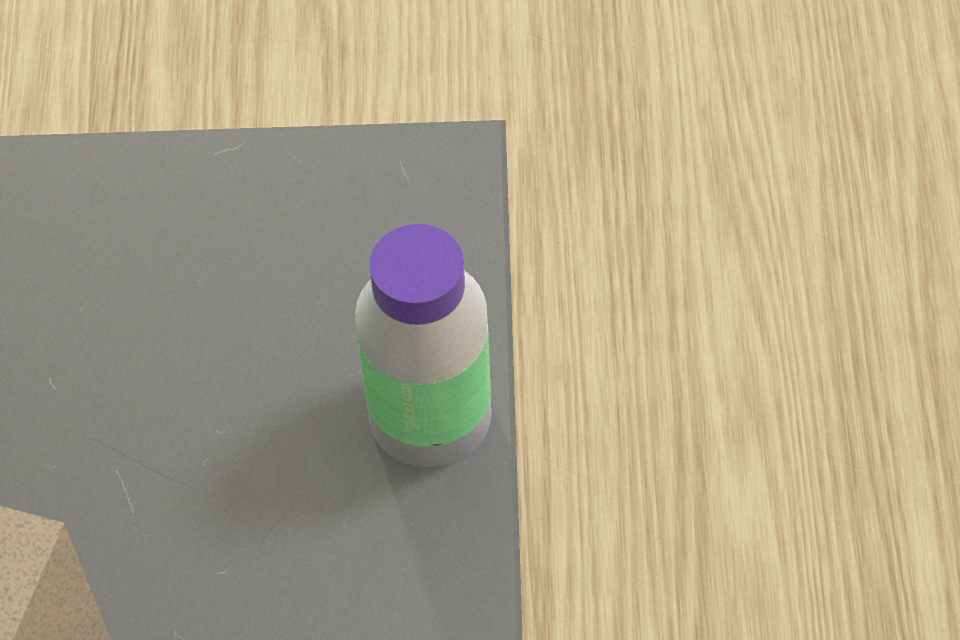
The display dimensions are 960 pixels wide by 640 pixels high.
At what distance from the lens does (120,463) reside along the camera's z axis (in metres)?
0.781

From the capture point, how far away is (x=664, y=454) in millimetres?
1626

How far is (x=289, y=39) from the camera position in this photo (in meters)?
1.842

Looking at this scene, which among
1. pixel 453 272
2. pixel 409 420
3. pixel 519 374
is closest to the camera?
pixel 453 272

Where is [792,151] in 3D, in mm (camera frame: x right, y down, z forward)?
(247, -133, 1768)

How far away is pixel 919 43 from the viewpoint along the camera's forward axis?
5.979 feet

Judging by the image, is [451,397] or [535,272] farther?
[535,272]

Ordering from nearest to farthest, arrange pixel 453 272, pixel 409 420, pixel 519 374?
pixel 453 272 → pixel 409 420 → pixel 519 374

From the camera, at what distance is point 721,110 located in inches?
70.52

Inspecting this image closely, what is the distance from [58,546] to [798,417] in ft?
3.825

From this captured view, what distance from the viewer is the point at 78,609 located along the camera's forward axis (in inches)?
21.53

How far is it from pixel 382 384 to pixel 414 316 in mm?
40

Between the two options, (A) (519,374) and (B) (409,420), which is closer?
(B) (409,420)

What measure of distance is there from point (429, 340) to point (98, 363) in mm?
150

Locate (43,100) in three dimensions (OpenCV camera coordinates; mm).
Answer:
(-354, -178, 1815)

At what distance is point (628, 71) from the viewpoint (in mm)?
1815

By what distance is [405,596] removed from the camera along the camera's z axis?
0.751 meters

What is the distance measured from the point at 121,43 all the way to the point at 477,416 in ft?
3.771

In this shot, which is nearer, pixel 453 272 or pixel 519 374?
pixel 453 272

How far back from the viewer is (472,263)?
822 millimetres

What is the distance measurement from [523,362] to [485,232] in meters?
0.844

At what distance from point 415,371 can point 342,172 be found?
0.479 ft

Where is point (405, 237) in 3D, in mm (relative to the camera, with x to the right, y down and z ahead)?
(-24, -26, 713)
